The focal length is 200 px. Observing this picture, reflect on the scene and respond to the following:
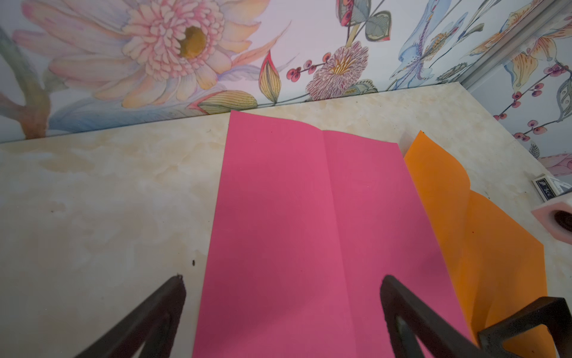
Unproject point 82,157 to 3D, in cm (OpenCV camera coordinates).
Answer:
(-14.4, -1.2, 14.3)

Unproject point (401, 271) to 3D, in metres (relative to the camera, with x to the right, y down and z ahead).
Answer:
(0.104, 0.080, 0.175)

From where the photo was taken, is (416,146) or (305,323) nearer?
(305,323)

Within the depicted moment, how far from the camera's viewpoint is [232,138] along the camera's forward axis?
0.619ft

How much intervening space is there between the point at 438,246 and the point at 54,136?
1.113ft

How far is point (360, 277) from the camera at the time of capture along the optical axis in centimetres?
16.1

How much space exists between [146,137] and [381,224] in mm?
222

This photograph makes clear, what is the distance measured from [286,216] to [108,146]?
14.6 centimetres

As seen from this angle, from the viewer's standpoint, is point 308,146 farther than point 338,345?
Yes

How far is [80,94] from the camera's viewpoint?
0.135 meters

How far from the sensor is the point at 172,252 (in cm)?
13.2

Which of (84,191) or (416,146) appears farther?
(416,146)

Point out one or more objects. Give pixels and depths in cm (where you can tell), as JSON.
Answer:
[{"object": "orange sheet", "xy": [494, 248], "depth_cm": 22.9}, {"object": "creased pink sheet", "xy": [309, 232], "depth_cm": 16.7}, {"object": "small white card", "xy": [551, 187]}]

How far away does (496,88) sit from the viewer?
0.477 m

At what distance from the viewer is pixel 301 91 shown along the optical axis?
0.814ft

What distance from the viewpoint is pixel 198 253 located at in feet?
0.447

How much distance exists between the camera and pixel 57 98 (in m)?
0.130

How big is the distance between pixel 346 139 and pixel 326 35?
0.340 feet
